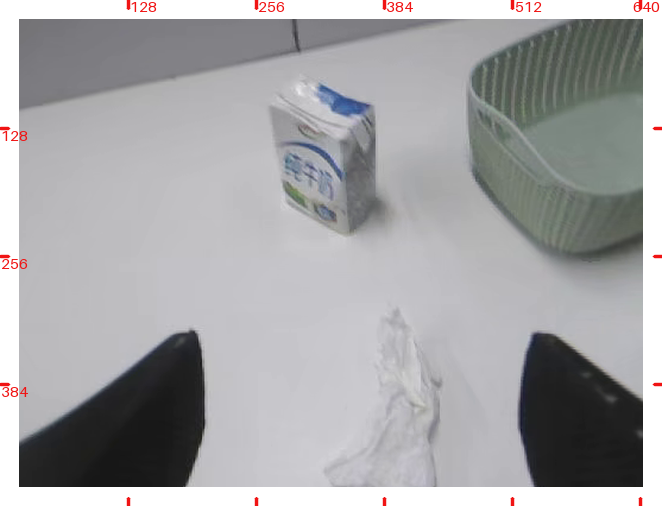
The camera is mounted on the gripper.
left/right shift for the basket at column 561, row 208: Right by 4.6 in.
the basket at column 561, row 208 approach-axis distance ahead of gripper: 8.3 in.
